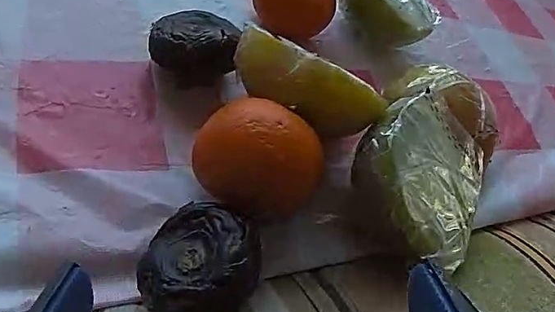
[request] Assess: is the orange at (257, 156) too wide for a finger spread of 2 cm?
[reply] Yes.
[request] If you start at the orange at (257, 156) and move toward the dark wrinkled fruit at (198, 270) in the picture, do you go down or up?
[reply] down
